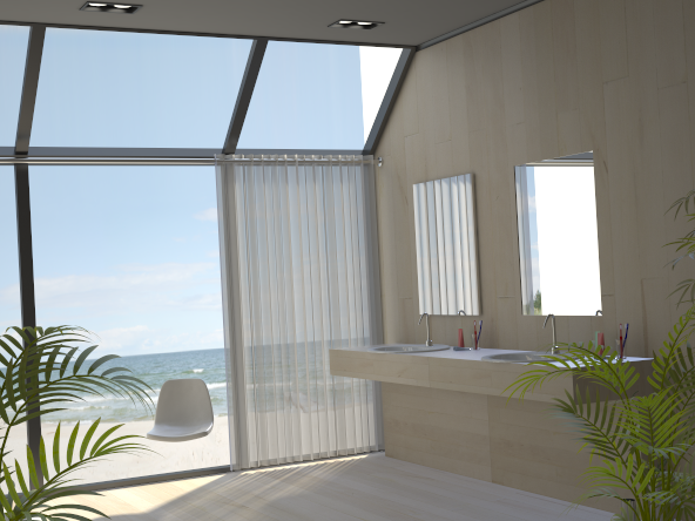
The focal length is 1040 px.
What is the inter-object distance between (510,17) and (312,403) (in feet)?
9.26

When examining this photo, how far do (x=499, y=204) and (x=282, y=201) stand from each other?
61.5 inches

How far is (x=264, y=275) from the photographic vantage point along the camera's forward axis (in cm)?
691

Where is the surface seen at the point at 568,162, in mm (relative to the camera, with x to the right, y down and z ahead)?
(1189, -528, 5693)

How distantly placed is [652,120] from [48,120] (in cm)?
1293

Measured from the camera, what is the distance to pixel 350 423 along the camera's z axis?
718 centimetres

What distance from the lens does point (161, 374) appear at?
55.1 feet

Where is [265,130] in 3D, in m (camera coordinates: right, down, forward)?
(-1.37, -2.17, 17.31)

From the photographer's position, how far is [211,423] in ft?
20.7

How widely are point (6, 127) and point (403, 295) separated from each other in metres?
10.9

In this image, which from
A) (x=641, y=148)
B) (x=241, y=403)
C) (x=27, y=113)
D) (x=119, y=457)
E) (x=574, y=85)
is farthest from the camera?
(x=119, y=457)

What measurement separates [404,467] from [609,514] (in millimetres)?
1765

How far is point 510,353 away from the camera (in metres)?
5.76

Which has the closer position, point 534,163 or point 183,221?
point 534,163

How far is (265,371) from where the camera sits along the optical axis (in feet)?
22.7

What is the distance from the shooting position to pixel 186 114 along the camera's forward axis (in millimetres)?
17031

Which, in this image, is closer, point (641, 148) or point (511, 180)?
point (641, 148)

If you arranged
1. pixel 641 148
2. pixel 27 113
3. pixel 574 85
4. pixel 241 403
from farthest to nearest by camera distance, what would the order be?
pixel 241 403, pixel 27 113, pixel 574 85, pixel 641 148

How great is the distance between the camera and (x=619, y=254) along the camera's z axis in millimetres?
5385

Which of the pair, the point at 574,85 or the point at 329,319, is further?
the point at 329,319

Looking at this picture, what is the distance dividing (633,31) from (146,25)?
105 inches

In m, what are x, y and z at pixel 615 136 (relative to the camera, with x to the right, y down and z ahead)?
(1.36, -0.63, 5.38)

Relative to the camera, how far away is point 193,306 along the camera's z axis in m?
17.0
